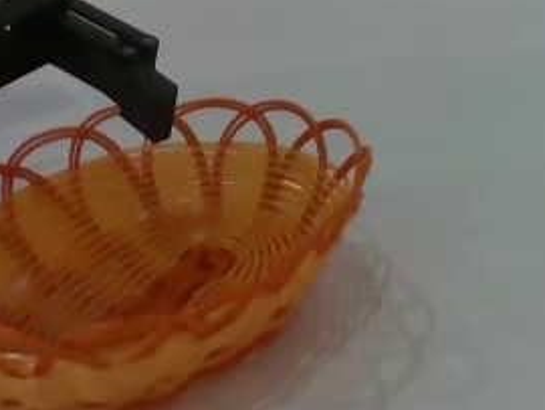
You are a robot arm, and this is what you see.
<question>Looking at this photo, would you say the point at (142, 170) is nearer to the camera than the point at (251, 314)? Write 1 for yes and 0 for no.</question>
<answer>0</answer>
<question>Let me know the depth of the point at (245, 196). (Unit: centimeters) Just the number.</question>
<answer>43.0</answer>
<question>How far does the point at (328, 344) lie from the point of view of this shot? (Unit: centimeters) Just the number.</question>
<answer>39.3</answer>
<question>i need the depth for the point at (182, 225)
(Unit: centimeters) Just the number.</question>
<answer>43.0</answer>
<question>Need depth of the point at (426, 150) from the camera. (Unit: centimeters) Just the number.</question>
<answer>53.5</answer>
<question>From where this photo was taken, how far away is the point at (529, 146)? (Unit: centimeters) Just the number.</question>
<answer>54.0</answer>
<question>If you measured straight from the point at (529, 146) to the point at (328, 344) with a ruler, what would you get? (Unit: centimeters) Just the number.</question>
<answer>19.0</answer>
